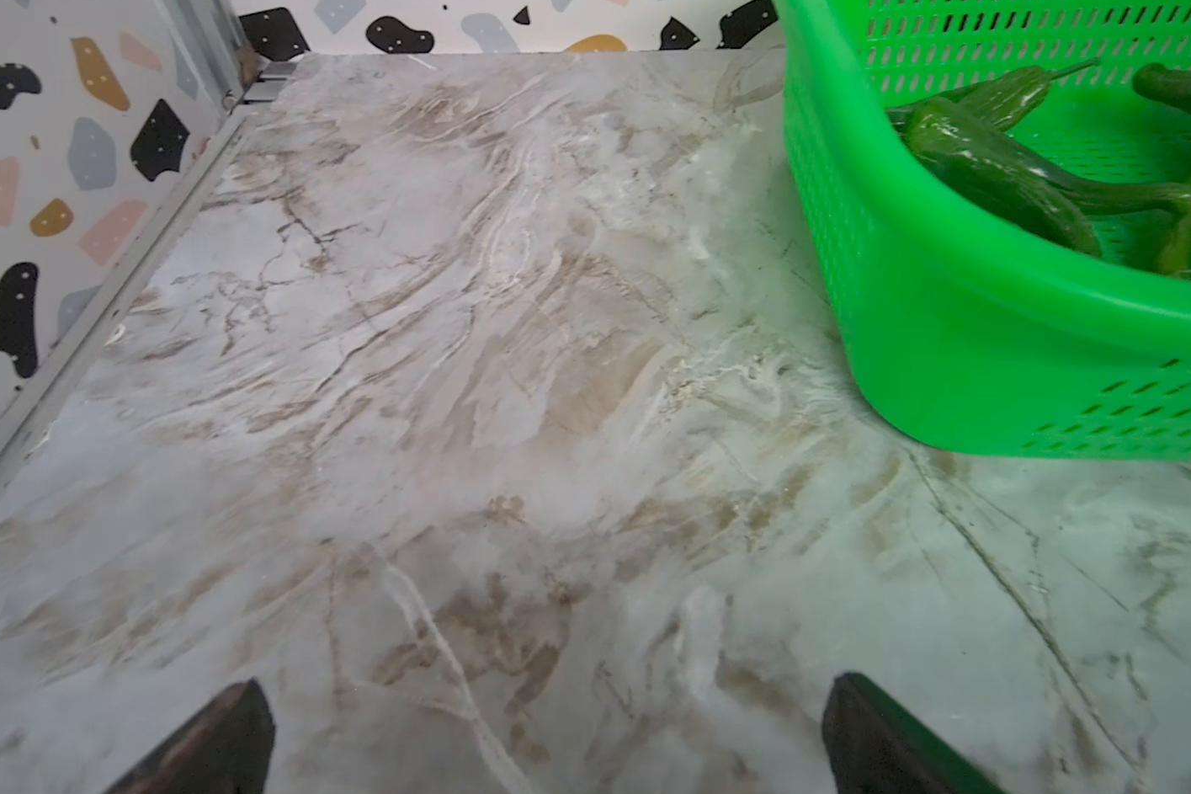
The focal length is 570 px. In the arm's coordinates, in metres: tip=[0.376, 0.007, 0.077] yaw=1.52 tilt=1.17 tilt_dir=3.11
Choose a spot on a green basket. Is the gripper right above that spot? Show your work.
Green basket: pixel (976, 350)
Going straight down, the gripper lands at: (565, 771)
Gap right in the picture: about 0.112 m
Gap up in the picture: about 0.079 m
Picture right, in the arm's axes = (cos(yaw), sin(yaw)) = (cos(1.52), sin(1.52)) = (0.051, 0.999)
Picture up, in the arm's axes = (-sin(yaw), cos(yaw)) = (-0.999, 0.051)
Move = gap right * picture right + gap up * picture up = 0.112 * (0.051, 0.999) + 0.079 * (-0.999, 0.051) = (-0.073, 0.116) m
Target = tip + move = (0.376, 0.007) + (-0.073, 0.116) = (0.303, 0.123) m
Length of the move = sqrt((-0.073)^2 + 0.116^2) = 0.137 m
Lined up (within 0.02 m)? 0.137 >= 0.02, so no
